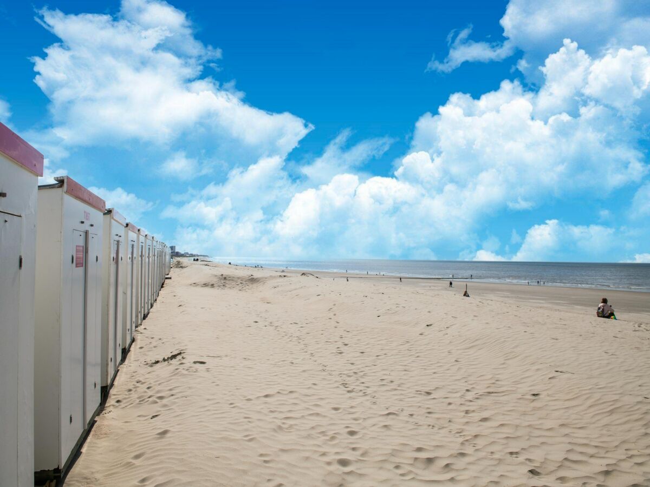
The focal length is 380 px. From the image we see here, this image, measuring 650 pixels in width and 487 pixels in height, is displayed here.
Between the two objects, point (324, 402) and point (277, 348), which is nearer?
point (324, 402)

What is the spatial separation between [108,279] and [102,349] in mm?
1139

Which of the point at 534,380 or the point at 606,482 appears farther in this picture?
the point at 534,380

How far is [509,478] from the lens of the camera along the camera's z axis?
4.71 m

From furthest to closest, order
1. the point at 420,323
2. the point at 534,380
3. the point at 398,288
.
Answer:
the point at 398,288
the point at 420,323
the point at 534,380

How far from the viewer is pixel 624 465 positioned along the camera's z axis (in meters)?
5.22

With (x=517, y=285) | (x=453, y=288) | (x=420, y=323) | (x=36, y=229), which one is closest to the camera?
(x=36, y=229)

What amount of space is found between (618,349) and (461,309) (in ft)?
19.5

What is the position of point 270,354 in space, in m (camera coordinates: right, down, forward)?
(-1.41, 2.86, 9.63)

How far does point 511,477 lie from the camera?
4.74 metres

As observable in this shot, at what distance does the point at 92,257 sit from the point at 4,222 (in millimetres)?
2452

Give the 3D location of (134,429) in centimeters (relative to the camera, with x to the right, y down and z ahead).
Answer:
(-278, 272, 548)

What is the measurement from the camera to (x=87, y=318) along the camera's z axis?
4.61m

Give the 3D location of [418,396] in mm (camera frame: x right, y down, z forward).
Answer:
(1807, 2942, 7215)

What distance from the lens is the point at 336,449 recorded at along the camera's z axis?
199 inches

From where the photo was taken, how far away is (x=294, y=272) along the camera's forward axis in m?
59.3

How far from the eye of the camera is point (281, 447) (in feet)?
16.5

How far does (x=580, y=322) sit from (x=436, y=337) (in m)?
6.56

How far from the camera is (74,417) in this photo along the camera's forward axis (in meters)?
4.27

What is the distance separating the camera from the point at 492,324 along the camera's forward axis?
12.3 m

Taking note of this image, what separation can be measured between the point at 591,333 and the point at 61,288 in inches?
538

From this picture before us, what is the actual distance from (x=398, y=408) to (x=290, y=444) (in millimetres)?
2269

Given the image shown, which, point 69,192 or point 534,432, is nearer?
point 69,192
